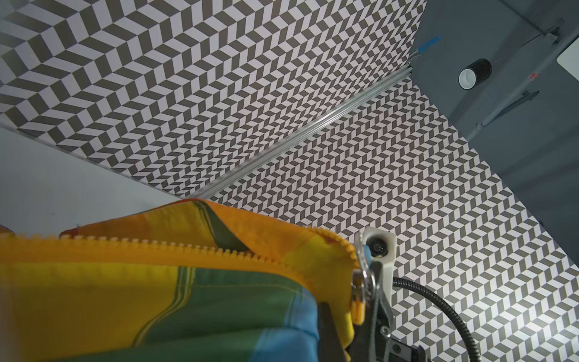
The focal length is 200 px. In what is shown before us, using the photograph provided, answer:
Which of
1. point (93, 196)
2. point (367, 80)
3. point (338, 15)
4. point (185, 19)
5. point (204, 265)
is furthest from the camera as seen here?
point (367, 80)

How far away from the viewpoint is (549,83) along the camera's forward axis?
1.619m

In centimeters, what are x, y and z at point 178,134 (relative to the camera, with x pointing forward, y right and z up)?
(52.1, -34.1, 15.0)

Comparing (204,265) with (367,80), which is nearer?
(204,265)

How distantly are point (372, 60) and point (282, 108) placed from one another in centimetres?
32.9

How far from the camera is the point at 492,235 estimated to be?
0.588 metres

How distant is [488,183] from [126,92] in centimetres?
93.9

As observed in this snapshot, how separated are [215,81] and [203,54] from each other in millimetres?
57

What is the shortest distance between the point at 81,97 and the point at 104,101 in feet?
0.093

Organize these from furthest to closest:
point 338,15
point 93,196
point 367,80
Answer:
point 367,80, point 338,15, point 93,196

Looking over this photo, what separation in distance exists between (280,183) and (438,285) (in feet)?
1.823

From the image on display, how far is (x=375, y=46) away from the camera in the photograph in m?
0.615

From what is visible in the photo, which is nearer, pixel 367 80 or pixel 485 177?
pixel 485 177

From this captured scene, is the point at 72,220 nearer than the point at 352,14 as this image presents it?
Yes

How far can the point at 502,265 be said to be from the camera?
56.9 cm

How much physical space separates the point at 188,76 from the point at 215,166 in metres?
0.303

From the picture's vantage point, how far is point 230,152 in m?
0.672

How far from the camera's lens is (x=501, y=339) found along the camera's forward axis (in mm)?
530

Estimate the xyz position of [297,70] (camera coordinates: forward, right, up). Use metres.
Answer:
(0.546, -0.033, 0.321)

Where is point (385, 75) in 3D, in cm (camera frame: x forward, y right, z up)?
(74.9, 27.7, 42.2)

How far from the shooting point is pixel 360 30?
0.544 metres

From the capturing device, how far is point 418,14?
1.945ft

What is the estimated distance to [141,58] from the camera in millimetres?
365
